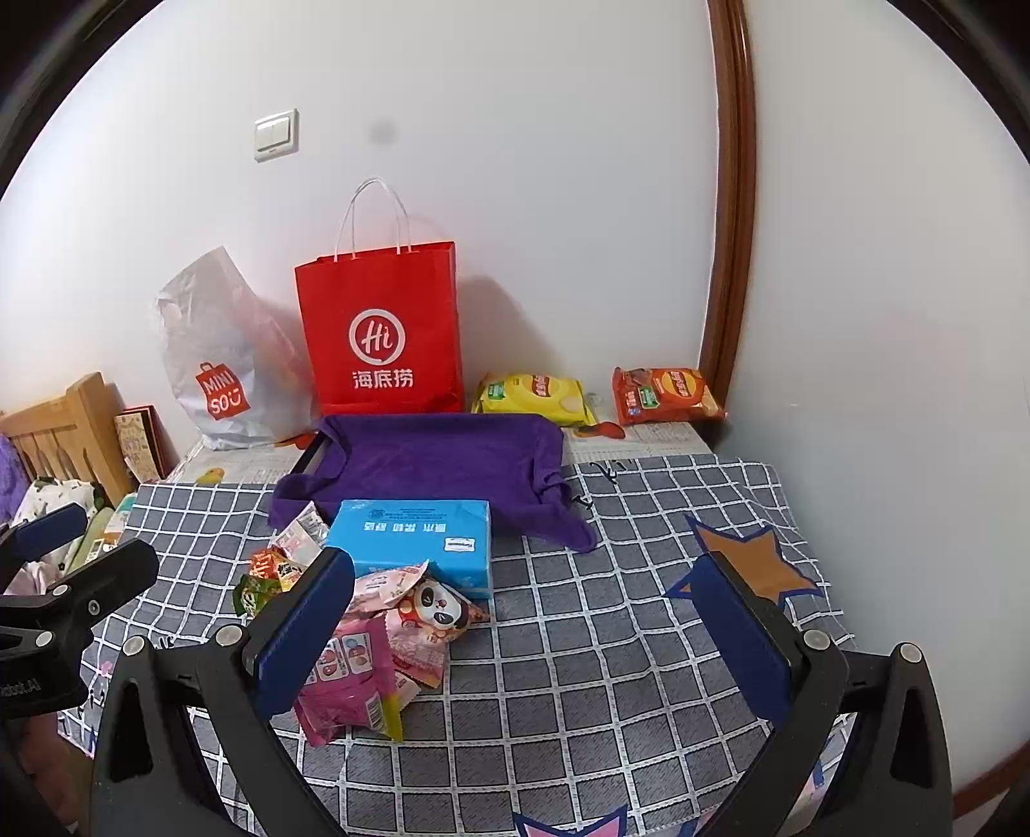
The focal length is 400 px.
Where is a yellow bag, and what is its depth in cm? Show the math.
Location: (555, 399)
Opposite edges: (477, 391), (587, 405)
Size in pixels = sqrt((587 - 477)**2 + (405 - 391)**2) = 111 px
Real size ~ 17.5 cm
Distance = focal length * real size / size in pixels = 400 * 17.5 / 111 = 63.1 cm
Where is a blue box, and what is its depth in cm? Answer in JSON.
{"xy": [380, 533], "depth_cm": 33.8}
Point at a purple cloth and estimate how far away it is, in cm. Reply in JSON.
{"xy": [502, 460], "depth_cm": 53.0}
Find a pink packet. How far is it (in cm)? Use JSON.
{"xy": [352, 684], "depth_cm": 20.7}
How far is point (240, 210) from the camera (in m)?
0.48
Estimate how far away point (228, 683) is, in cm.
4.6
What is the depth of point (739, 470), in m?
0.52
